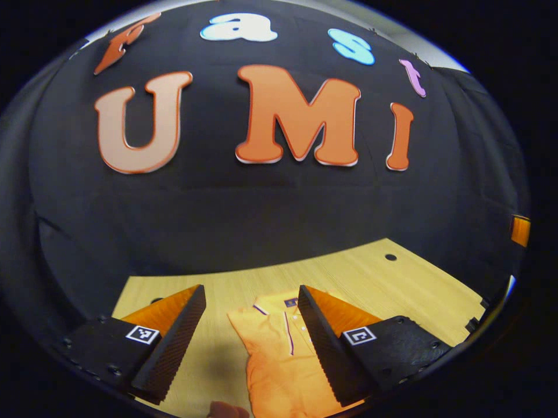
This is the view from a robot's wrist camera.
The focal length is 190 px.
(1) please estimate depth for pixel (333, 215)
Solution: Approximately 25 in.
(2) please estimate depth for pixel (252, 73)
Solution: Approximately 14 in.
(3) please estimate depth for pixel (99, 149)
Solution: Approximately 12 in.
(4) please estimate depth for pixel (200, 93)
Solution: Approximately 14 in.
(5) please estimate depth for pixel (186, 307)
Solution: Approximately 4 in.
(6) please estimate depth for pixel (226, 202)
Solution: Approximately 20 in.
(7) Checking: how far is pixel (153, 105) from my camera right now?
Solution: Looks like 13 in.
